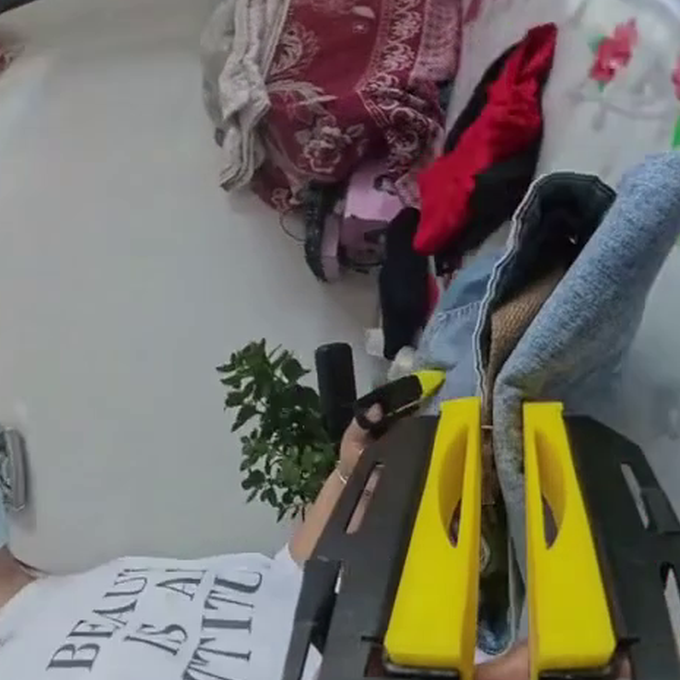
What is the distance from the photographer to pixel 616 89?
0.924ft

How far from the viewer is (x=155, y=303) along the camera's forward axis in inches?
52.15

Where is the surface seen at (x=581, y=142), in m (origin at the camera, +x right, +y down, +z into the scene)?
(0.216, -0.205, 0.336)

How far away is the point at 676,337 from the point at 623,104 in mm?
220

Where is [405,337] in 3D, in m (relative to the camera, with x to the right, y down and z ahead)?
(0.148, -0.008, 0.945)

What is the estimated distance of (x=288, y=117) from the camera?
3.133 feet

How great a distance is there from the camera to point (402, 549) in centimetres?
7.1

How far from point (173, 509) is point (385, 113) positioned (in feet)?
4.054

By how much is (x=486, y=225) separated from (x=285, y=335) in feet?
2.888

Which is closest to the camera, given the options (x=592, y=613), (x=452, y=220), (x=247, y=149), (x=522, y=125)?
(x=592, y=613)

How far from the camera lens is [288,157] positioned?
1051 millimetres

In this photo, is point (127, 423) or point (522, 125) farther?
point (127, 423)

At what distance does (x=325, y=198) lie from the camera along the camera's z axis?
1.093 meters

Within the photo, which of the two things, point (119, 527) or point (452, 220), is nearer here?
point (452, 220)

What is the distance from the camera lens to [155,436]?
1.263 metres

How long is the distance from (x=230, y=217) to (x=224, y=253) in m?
0.122

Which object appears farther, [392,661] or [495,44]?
[495,44]

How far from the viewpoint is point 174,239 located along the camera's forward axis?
1349 millimetres

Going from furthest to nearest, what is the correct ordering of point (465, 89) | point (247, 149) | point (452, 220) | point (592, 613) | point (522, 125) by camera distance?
point (247, 149) > point (465, 89) > point (452, 220) > point (522, 125) > point (592, 613)

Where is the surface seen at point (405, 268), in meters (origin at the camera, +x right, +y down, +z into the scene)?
(0.139, -0.159, 0.908)

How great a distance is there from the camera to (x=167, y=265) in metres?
1.340

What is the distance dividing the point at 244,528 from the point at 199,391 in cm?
44.0

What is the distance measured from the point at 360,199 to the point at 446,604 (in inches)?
39.86
